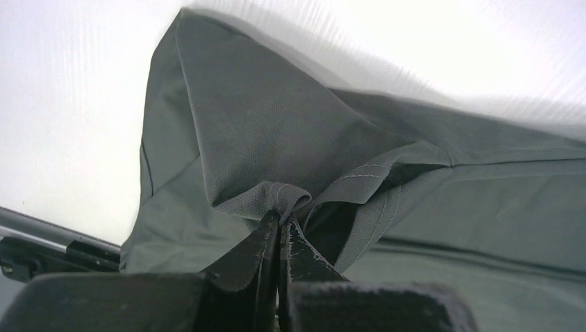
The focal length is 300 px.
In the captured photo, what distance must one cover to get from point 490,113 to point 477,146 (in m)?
0.025

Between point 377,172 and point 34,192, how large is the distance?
0.327m

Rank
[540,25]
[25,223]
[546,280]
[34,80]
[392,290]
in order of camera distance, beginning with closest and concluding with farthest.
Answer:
[392,290]
[540,25]
[34,80]
[546,280]
[25,223]

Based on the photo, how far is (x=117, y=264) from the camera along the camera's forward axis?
12.96 inches

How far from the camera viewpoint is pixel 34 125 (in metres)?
0.247

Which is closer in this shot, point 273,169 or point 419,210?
point 273,169

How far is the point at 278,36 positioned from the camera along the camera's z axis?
191 millimetres

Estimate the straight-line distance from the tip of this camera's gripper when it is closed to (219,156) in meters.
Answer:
0.052

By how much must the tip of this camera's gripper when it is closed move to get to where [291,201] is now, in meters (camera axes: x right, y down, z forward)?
(0.005, -0.008, -0.004)

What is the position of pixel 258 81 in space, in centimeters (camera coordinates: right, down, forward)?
(-2.5, -5.5, 18.8)

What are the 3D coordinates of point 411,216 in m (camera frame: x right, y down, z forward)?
(0.099, 0.041, 0.258)

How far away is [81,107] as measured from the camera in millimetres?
233

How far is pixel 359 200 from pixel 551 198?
18.2 centimetres

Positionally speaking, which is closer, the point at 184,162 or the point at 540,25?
the point at 540,25

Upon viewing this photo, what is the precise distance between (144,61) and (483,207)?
0.951 feet

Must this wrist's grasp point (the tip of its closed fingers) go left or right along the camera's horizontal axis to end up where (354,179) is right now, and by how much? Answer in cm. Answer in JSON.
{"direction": "right", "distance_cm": 4.1}

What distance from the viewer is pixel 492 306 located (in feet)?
0.987

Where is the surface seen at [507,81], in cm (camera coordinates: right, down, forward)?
(13.8, -5.7, 19.2)

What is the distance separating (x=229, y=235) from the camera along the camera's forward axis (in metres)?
0.279

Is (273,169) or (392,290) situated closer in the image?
(392,290)

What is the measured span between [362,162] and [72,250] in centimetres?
33.0

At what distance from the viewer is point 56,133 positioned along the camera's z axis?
248 millimetres

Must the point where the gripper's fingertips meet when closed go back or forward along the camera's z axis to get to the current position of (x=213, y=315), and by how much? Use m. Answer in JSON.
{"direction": "back", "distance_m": 0.109}

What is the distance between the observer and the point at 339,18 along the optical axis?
182 millimetres

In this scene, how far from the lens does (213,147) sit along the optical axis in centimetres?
16.9

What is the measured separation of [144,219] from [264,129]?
0.172 m

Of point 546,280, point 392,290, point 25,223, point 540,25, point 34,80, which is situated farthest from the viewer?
point 25,223
